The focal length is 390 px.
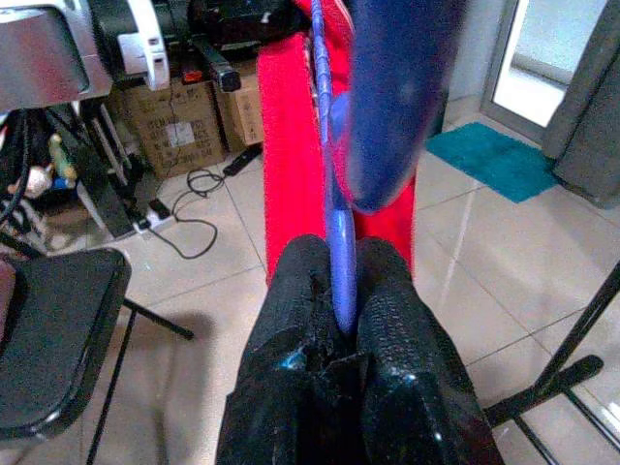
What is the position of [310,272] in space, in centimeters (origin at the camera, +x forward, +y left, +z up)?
(7.3, 0.0, -0.8)

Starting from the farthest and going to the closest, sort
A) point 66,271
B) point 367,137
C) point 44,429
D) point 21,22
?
1. point 66,271
2. point 44,429
3. point 21,22
4. point 367,137

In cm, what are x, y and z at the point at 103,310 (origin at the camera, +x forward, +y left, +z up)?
(73.3, 39.6, -15.8)

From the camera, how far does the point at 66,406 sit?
60.7 cm

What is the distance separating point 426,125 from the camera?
0.06 meters

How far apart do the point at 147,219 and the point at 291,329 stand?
1.51 metres

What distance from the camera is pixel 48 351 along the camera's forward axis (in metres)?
0.68

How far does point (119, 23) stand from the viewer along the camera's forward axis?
200 mm

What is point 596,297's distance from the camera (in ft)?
2.12

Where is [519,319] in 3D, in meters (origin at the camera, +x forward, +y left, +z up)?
(1.011, -0.544, -0.240)

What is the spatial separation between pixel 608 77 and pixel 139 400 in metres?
1.53

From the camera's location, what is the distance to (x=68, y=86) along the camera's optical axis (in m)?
0.20

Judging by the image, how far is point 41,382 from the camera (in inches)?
24.78

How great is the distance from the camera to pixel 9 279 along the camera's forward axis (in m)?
0.80

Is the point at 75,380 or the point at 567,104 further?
the point at 567,104

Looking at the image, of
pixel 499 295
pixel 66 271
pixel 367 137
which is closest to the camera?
pixel 367 137

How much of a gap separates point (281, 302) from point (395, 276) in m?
0.02

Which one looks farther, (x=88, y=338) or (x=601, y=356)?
(x=601, y=356)

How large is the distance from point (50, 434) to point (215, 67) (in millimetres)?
664

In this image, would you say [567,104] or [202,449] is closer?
[202,449]

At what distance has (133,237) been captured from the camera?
1411 mm

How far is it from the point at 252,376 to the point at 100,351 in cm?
76.8

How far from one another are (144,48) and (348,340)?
20.7 centimetres
